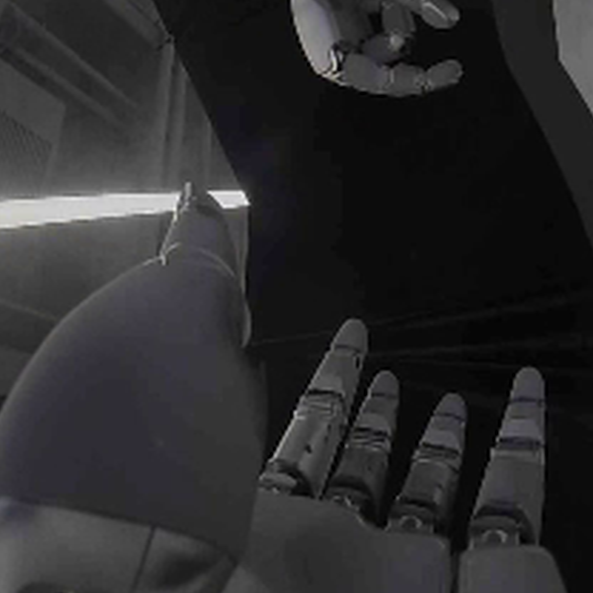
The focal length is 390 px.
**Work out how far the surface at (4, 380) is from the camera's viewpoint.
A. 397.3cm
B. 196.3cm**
B

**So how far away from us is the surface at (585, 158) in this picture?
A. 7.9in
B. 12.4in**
B

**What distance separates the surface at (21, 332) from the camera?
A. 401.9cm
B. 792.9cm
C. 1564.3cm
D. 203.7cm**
D

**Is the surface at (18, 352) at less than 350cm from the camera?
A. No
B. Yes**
B

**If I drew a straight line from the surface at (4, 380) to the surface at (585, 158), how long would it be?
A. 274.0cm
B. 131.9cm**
A

